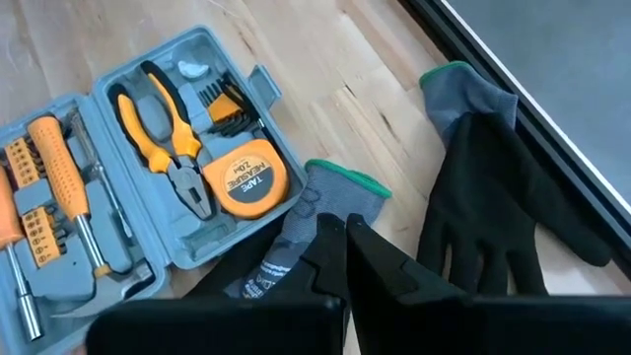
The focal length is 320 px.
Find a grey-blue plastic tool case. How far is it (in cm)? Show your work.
Pixel: (174, 238)
Endpoints: (88, 205), (277, 88)
Size in the image = √((277 − 88)² + (205 − 88)²) = 222 px
Actual size ≈ 18.3 cm
Distance from the camera = focal length × actual size / size in the image = 320 × 18.3 / 222 = 26.4 cm
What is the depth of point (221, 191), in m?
0.250
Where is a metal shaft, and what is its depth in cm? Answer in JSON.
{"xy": [27, 306], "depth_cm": 23.6}
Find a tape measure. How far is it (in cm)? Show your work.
Pixel: (246, 176)
Endpoints: (217, 199), (282, 163)
Size in the image = √((282 − 217)² + (199 − 163)²) = 74 px
Actual size ≈ 5.7 cm
Distance from the camera = focal length × actual size / size in the image = 320 × 5.7 / 74 = 24.6 cm
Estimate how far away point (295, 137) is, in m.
0.290
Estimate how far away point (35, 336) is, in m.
0.229
